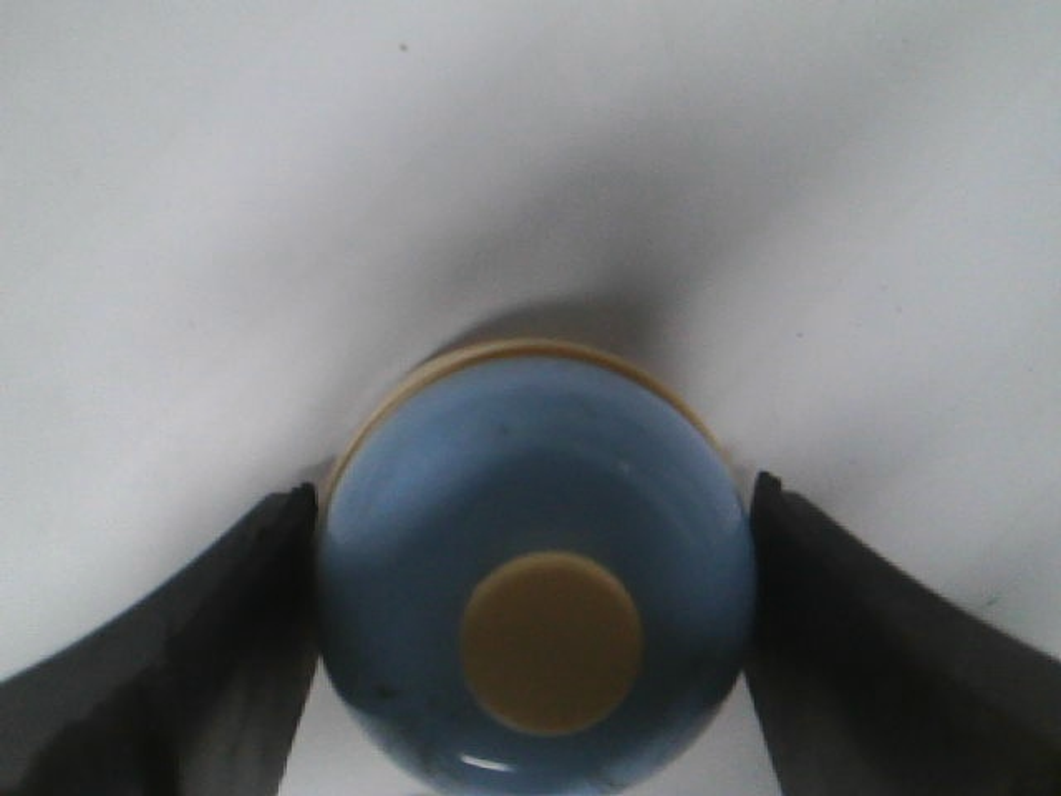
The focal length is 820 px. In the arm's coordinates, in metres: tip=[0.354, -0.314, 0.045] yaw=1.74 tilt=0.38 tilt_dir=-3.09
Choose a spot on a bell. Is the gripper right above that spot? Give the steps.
Bell: at (498, 480)
Going straight down, the gripper lands at: (528, 597)
Gap right in the image ≈ -0.007 m
Gap up in the image ≈ 0.020 m
Image right, in the arm's axes = (cos(yaw), sin(yaw)) = (cos(1.74), sin(1.74)) = (-0.168, 0.986)
Image up, in the arm's axes = (-sin(yaw), cos(yaw)) = (-0.986, -0.168)
Move = gap right × image right + gap up × image up = -0.007 × (-0.168, 0.986) + 0.020 × (-0.986, -0.168) = (-0.019, -0.010) m
Target = tip + move = (0.354, -0.314) + (-0.019, -0.010) = (0.335, -0.324) m
Length of the move = √((-0.019)² + (-0.010)²) = 0.021 m
Lined up (within 0.02 m)? 0.021 ≥ 0.02, so no
